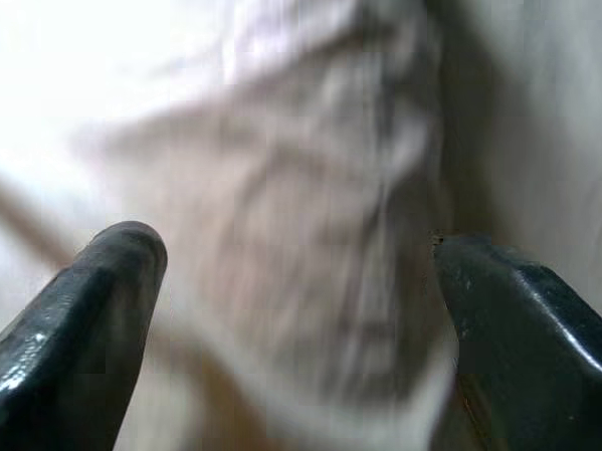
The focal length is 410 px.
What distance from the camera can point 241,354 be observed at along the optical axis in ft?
0.404

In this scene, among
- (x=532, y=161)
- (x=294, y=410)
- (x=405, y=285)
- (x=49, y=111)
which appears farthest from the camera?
(x=532, y=161)

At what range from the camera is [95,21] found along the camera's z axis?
0.230 metres

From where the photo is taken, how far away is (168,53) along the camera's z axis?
0.643ft

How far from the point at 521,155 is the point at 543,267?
0.740 ft

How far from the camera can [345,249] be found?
14.0 centimetres

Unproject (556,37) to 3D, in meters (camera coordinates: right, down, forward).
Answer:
(0.190, -0.140, 0.297)

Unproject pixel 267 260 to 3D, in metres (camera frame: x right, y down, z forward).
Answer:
(-0.012, 0.012, 0.136)

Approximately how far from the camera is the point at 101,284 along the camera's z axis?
6.7 centimetres

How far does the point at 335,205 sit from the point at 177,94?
92mm

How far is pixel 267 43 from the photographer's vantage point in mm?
176

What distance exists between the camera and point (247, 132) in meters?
0.159

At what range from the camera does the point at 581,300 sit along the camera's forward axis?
67 millimetres

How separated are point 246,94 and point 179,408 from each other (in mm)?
120

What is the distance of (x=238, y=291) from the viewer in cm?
13.2

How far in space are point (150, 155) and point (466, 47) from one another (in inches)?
10.02

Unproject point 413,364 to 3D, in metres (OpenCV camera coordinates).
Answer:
(0.038, 0.047, 0.135)

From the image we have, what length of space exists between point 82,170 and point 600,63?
0.342 meters

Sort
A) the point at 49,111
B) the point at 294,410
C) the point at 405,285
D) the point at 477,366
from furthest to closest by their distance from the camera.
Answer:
the point at 49,111, the point at 405,285, the point at 294,410, the point at 477,366

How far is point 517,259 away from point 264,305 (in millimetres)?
77

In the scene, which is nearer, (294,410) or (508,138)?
(294,410)

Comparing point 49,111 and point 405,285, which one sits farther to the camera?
point 49,111

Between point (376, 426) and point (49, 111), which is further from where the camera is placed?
point (49, 111)
